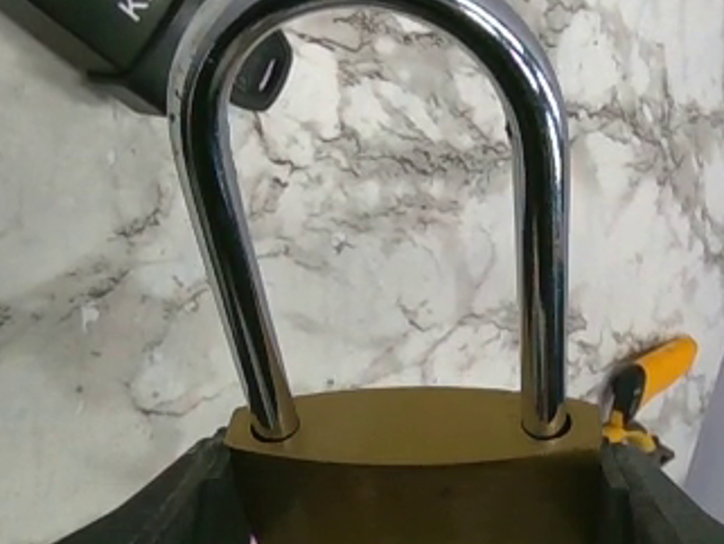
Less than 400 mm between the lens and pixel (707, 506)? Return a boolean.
False
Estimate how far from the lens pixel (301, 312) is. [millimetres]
324 mm
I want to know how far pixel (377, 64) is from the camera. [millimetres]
324 mm
